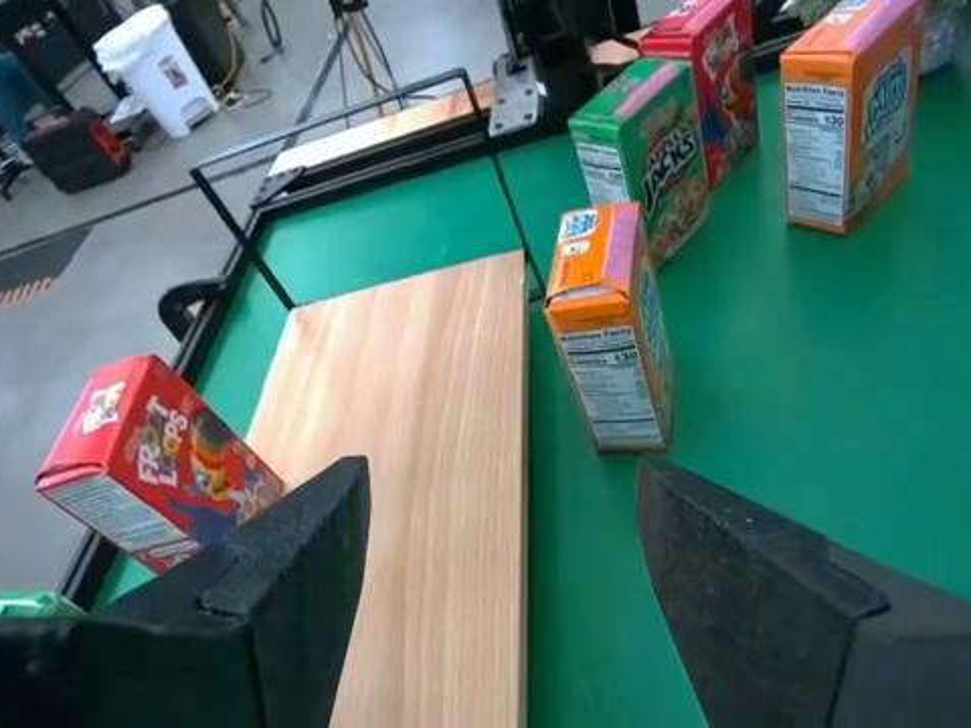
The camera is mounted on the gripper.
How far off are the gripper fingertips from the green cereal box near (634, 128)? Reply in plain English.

The Euclidean distance from the gripper fingertips to the green cereal box near (634, 128) is 13.6 inches.

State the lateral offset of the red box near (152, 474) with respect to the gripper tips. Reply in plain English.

Compared with the fingertips, the red box near (152, 474) sits off to the side by 5.8 inches left.

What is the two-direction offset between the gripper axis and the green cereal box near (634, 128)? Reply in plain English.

To center the green cereal box near (634, 128) on the tool axis, the gripper moves 4.0 inches right and 2.3 inches up.

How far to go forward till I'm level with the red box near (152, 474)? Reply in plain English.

Only counting the approach direction, the red box near (152, 474) is forward of the fingertip plane by 6.8 inches.

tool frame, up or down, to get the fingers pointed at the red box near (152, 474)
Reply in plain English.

In the gripper frame, the vertical direction toward the red box near (152, 474) is down.

